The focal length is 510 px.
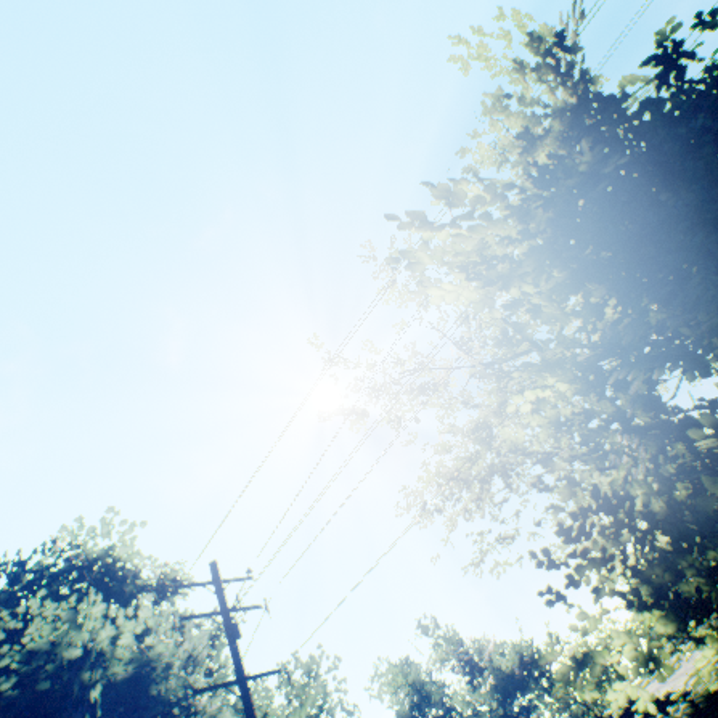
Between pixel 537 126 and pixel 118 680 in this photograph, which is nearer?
pixel 537 126

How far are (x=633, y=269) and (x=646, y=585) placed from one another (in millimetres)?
1914

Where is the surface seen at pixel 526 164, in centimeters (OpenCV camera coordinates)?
(121, -139, 360)

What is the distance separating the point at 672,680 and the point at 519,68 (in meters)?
32.4

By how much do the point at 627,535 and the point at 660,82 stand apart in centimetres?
317

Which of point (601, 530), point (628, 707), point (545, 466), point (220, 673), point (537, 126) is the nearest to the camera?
point (601, 530)

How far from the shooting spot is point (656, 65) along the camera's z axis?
304 cm

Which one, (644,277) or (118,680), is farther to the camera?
(118,680)

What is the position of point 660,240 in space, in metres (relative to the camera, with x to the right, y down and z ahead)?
(1.69, -0.66, 2.72)

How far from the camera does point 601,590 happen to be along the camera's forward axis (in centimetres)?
307

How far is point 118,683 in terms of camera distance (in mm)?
19187

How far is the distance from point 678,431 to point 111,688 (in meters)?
22.5

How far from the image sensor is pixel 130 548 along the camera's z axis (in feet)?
103

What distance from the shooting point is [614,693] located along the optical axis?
2.57m

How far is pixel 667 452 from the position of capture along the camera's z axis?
3.05 m

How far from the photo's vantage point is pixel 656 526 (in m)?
2.69

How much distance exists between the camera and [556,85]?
3.63 metres

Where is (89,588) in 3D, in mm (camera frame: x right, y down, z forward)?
(-14701, 12700, 29826)

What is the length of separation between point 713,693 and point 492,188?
33692 mm

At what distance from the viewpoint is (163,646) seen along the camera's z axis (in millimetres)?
20166

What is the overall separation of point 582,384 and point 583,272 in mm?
708

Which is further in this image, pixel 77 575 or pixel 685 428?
pixel 77 575

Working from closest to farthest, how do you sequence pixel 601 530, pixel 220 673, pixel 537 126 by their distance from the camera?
pixel 601 530 < pixel 537 126 < pixel 220 673
